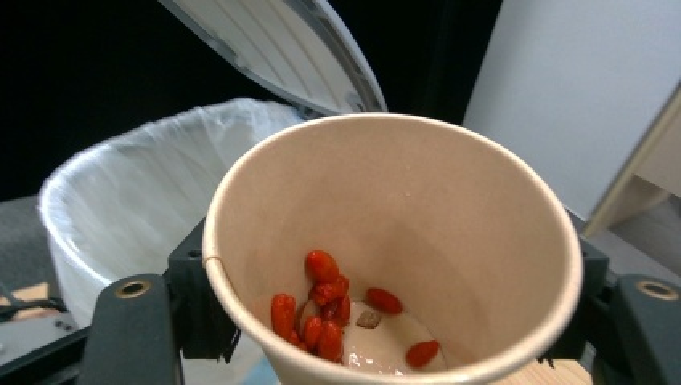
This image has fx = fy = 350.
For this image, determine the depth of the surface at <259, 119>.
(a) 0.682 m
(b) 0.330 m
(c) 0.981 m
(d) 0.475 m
(b)
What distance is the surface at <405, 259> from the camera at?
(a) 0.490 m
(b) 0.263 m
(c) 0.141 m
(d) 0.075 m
(c)
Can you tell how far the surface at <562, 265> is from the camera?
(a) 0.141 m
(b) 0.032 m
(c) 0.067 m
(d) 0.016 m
(c)
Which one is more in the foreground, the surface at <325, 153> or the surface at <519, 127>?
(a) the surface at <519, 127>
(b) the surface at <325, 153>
(b)
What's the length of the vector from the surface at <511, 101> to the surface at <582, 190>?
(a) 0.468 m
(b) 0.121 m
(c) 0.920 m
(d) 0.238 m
(a)
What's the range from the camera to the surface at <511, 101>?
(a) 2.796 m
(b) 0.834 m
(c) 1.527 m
(c)
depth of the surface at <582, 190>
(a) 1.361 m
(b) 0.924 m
(a)
